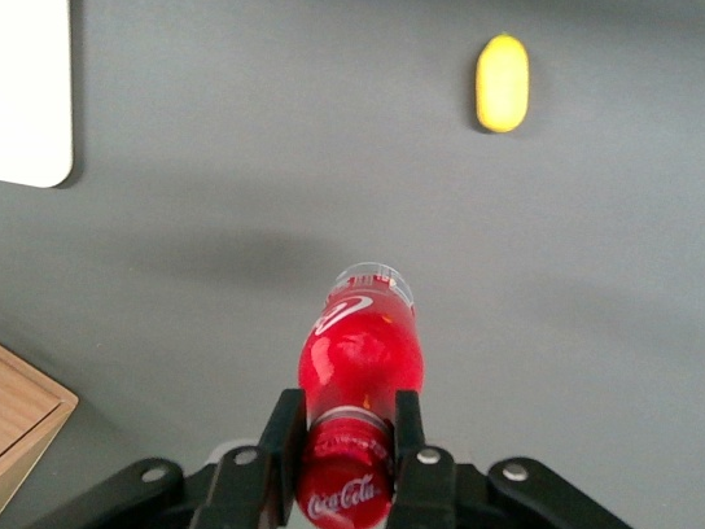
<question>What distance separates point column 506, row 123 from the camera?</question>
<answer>45.0 centimeters.</answer>
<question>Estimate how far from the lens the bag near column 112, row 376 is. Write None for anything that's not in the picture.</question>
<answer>None</answer>
